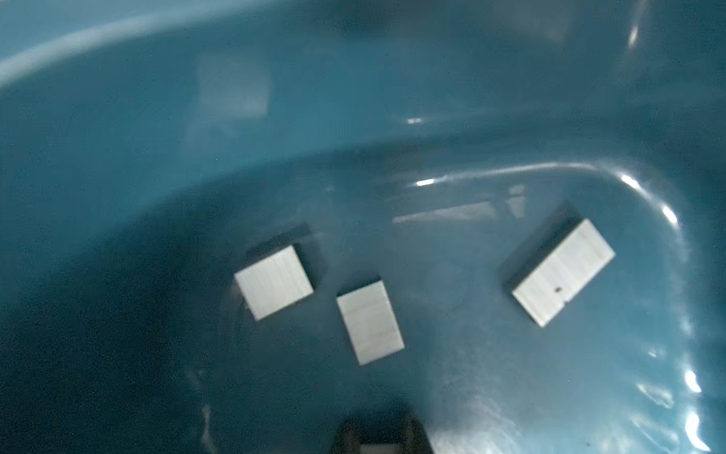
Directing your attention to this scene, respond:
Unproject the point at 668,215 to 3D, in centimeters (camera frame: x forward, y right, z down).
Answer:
(8.2, 7.5, -0.3)

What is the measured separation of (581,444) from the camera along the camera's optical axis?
91 mm

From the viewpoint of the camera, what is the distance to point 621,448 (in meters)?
0.091

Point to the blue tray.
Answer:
(118, 99)

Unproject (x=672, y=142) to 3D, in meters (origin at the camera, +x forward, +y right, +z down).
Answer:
(0.070, 0.065, -0.016)

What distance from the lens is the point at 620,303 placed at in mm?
88

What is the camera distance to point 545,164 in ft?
0.271

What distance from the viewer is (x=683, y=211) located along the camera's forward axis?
0.079 m

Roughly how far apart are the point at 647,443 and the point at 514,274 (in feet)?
0.199

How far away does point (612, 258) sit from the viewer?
8.6 centimetres

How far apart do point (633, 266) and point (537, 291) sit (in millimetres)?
26

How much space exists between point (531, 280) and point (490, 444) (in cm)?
4.4

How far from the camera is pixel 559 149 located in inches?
3.17

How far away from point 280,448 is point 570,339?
0.081m

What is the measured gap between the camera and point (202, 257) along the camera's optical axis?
0.083 meters
